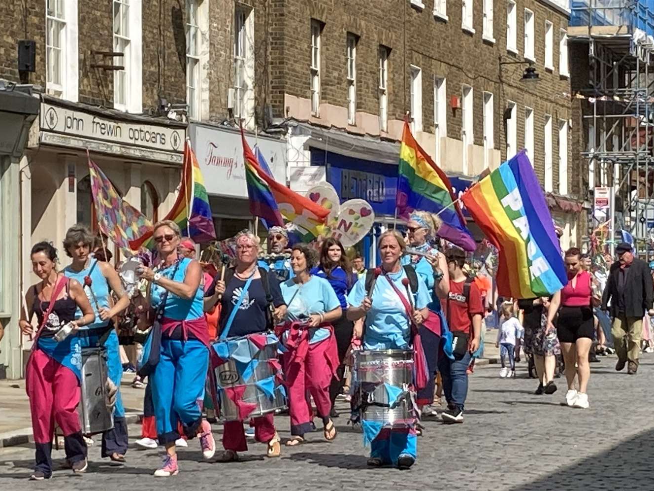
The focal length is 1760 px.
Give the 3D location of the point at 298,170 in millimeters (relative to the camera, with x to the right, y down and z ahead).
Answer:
(-494, -1311, 30766)

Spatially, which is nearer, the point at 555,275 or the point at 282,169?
the point at 555,275

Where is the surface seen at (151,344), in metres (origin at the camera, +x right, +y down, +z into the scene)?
(-1.20, 0.68, 12.07)

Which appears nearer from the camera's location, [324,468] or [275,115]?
[324,468]

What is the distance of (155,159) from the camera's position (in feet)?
82.3

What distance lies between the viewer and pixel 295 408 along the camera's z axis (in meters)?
14.0

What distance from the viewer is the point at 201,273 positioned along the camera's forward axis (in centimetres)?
1236

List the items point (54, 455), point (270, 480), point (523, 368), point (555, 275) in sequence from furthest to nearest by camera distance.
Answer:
point (523, 368) > point (555, 275) > point (54, 455) > point (270, 480)

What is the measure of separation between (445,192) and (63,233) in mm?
6038

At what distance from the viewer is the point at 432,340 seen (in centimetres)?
1439

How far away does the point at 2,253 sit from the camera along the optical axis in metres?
21.9

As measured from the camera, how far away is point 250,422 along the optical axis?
13.3m

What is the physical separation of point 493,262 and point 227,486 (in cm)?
1394

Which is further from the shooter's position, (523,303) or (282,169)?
(282,169)

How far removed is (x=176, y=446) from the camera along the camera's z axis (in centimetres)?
1395

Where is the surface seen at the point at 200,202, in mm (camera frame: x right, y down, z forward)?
(-1337, -454, 18578)

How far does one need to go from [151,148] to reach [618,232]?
2855cm

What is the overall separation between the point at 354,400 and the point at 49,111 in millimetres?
10856

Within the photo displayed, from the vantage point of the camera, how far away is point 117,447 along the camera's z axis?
506 inches

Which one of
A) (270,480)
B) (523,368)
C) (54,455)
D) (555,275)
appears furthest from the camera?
(523,368)

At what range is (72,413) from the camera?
38.6ft

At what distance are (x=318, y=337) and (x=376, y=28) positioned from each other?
21089mm

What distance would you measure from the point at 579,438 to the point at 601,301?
316 inches
